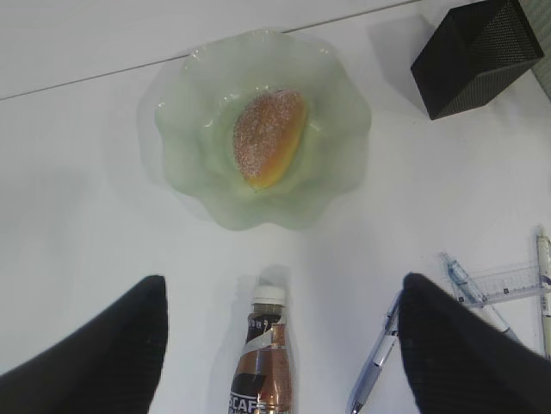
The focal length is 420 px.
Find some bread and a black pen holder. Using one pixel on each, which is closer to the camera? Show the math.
Bread: at (269, 128), depth ≈ 41.3 cm
Black pen holder: at (483, 45), depth ≈ 46.2 cm
Comparison: 41.3 < 46.2
Closer: bread
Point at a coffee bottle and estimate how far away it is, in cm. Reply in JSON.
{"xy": [263, 384], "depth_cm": 37.4}
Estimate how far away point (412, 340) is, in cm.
10.9
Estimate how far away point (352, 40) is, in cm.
52.0
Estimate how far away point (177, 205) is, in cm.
46.1
